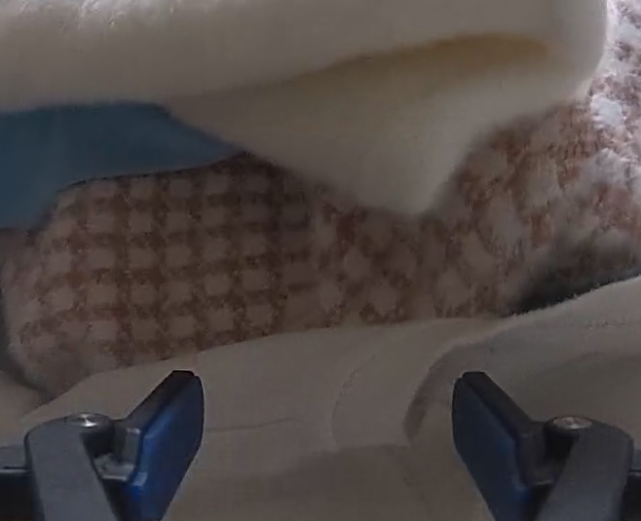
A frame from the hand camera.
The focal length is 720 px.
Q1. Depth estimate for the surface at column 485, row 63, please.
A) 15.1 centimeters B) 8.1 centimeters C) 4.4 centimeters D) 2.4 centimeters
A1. A)

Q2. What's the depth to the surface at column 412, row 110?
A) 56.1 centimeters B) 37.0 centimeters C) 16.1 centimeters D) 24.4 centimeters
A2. C)

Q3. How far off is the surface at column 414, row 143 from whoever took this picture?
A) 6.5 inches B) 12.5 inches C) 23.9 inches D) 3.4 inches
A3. A)

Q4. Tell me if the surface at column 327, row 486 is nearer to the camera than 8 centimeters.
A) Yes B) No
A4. B)

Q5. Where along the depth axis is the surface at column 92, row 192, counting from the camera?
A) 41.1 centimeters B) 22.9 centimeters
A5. B)

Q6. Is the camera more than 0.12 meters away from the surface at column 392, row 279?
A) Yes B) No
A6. A)

